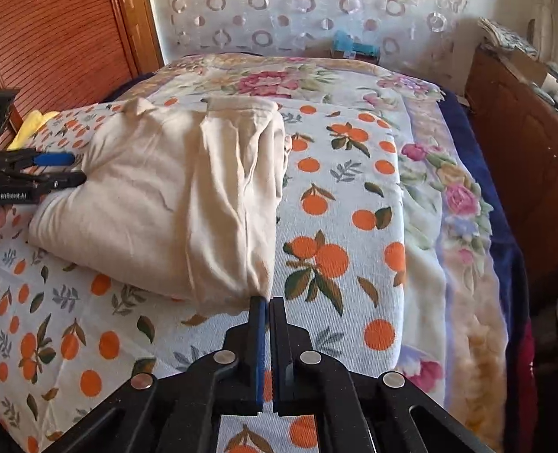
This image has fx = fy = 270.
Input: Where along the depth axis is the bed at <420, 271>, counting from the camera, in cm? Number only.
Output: 44.7
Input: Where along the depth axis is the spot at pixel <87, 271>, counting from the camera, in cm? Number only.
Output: 17.7
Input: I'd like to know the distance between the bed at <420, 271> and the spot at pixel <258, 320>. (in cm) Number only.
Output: 44.4
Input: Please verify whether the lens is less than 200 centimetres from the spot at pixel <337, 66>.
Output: Yes
